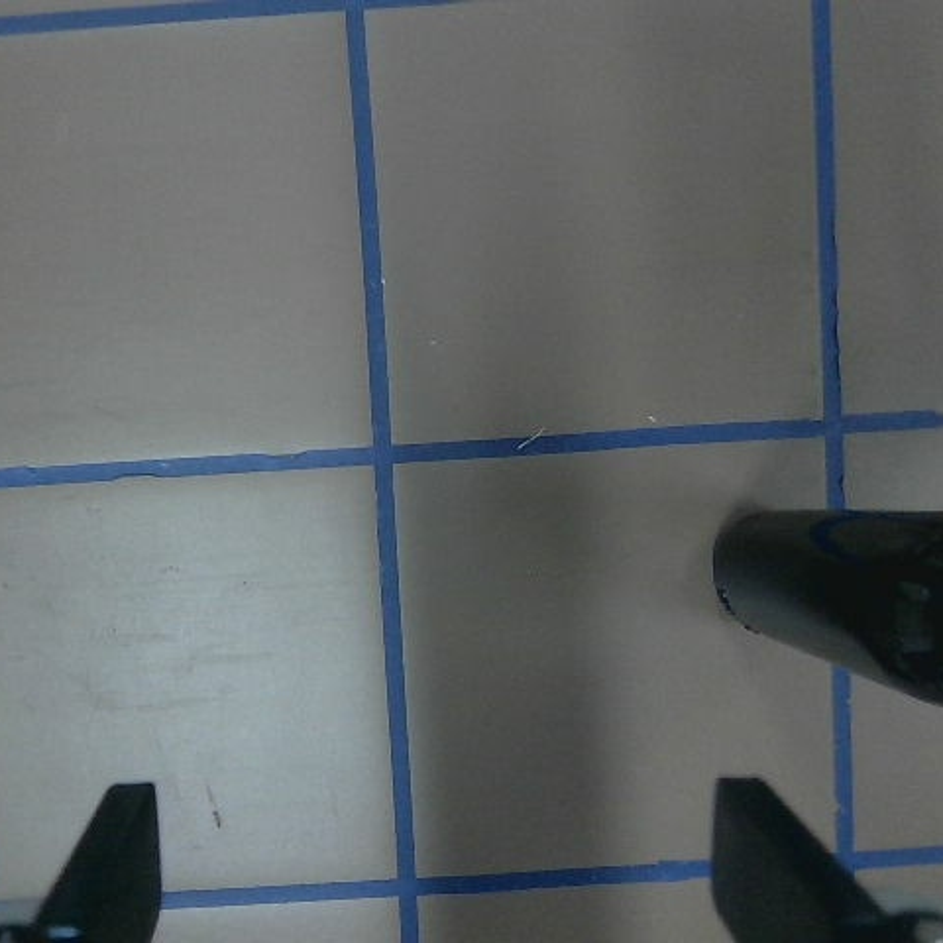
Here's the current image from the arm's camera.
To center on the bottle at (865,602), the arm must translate right.
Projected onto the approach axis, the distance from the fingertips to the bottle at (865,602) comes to 18.5 cm.
